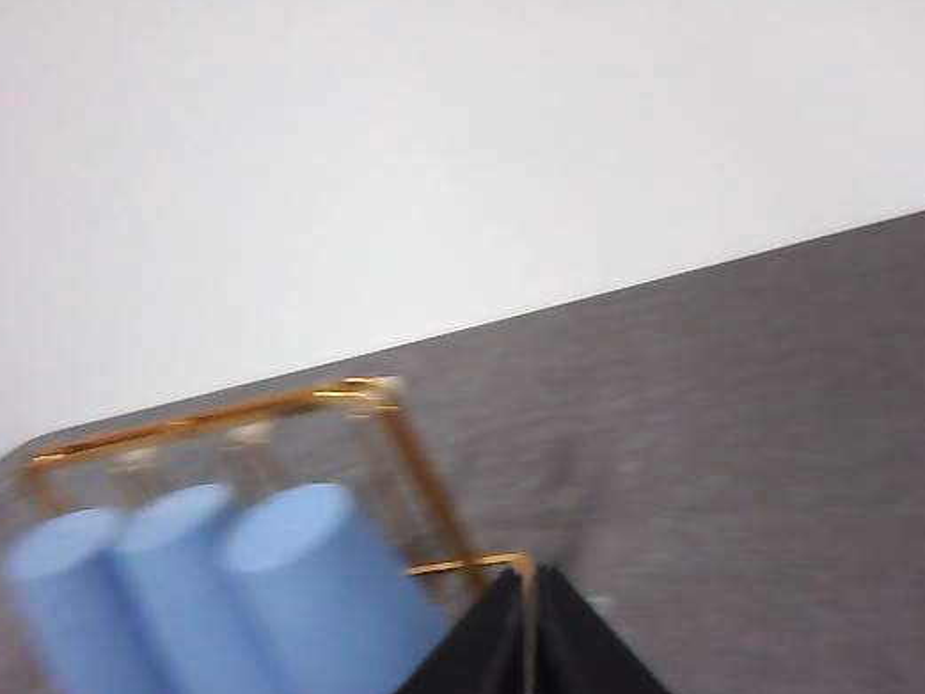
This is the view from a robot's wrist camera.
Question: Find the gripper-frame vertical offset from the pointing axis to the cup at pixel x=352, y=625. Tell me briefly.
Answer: Shift 0.132 m down.

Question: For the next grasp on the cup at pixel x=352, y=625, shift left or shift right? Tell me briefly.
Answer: Left.

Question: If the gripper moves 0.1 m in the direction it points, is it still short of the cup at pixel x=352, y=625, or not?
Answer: Yep.

